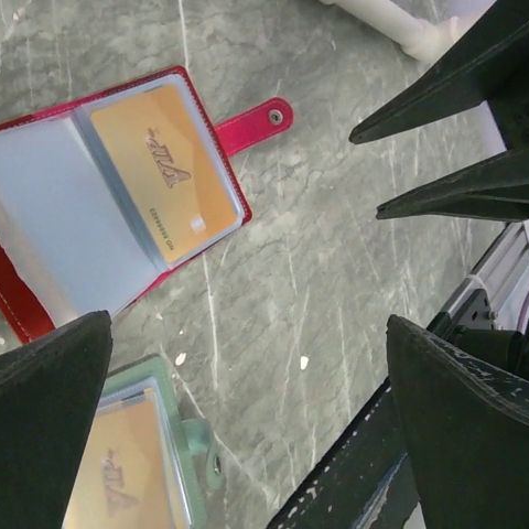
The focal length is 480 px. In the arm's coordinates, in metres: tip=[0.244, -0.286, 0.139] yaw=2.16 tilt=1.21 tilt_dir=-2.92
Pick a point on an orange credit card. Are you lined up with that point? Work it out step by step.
Orange credit card: pixel (146, 127)
Going straight down, the gripper lands at: (81, 331)
Gap right in the picture ≈ 0.015 m
Gap up in the picture ≈ 0.108 m
Picture right, in the arm's axes = (cos(yaw), sin(yaw)) = (cos(2.16), sin(2.16)) = (-0.556, 0.831)
Picture up, in the arm's axes = (-sin(yaw), cos(yaw)) = (-0.831, -0.556)
Move = gap right · picture right + gap up · picture up = 0.015 · (-0.556, 0.831) + 0.108 · (-0.831, -0.556) = (-0.098, -0.048) m
New position = tip + move = (0.244, -0.286) + (-0.098, -0.048) = (0.146, -0.334) m
Length of the move = √((-0.098)² + (-0.048)²) = 0.109 m
Lined up (within 0.02 m)? 0.109 ≥ 0.02, so no
